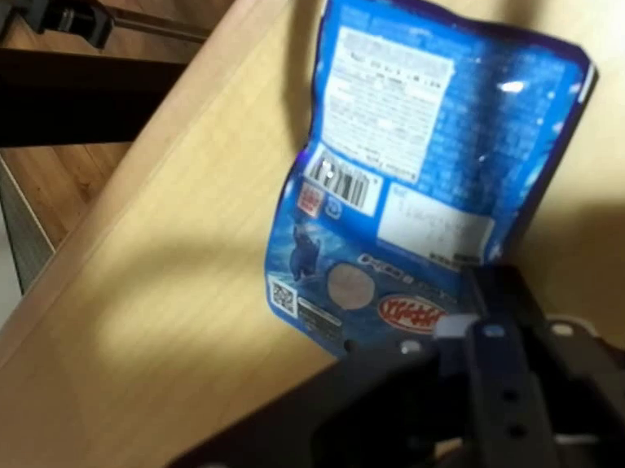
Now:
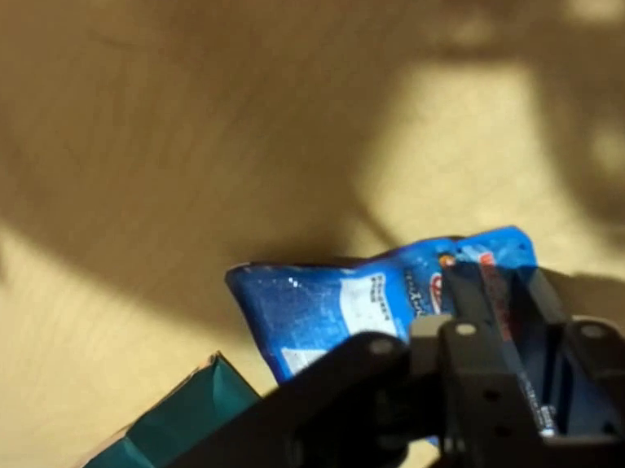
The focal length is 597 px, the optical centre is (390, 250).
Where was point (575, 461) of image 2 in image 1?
on the gripper
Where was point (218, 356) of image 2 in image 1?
out of view
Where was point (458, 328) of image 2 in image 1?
on the gripper
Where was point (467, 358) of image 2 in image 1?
on the gripper
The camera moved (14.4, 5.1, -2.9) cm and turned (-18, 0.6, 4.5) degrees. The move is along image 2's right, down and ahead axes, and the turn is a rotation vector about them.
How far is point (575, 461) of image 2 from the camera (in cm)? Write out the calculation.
Match in image 1: it moves with the camera, so can't triangulate
Estimated depth ~ 9.2 cm
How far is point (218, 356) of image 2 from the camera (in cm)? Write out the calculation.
Match in image 1: out of view, so can't triangulate
Estimated depth ~ 27.7 cm
